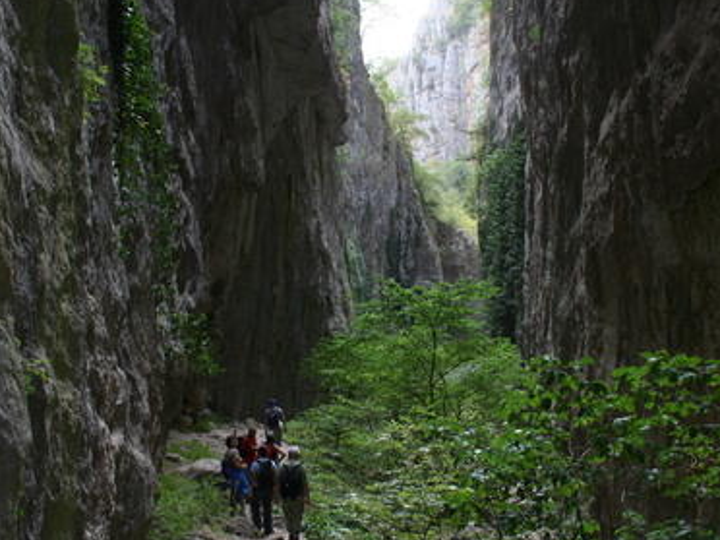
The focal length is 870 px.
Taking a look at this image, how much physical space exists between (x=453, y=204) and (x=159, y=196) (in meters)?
50.6

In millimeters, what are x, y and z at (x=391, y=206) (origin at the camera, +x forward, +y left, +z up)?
(48195, -1770, 3503)

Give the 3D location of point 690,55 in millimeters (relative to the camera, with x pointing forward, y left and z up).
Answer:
(10986, -4133, 2683)

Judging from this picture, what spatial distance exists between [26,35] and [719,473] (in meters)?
6.16

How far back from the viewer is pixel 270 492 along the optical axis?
41.3 ft

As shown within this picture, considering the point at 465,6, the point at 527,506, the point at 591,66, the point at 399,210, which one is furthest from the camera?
the point at 465,6

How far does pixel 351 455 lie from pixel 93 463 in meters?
9.03

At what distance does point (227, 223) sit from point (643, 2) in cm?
1136

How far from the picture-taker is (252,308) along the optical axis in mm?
26793

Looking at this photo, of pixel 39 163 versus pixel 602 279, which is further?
pixel 602 279

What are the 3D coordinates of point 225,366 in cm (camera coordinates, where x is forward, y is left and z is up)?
(2557, 396, -286)

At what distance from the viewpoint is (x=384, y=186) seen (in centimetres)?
4724

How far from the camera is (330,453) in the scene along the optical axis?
16.6 m

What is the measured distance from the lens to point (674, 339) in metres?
11.2

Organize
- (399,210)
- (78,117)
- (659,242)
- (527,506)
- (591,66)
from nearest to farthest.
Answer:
1. (527,506)
2. (78,117)
3. (659,242)
4. (591,66)
5. (399,210)

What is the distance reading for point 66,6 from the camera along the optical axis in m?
7.83

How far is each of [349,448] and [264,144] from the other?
9.40 metres

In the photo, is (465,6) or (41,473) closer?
(41,473)

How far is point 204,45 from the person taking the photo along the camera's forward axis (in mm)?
17663

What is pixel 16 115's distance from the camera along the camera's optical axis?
22.5 ft

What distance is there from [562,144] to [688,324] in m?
6.51

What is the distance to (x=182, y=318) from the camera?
14.8m

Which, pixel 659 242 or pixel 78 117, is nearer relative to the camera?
pixel 78 117
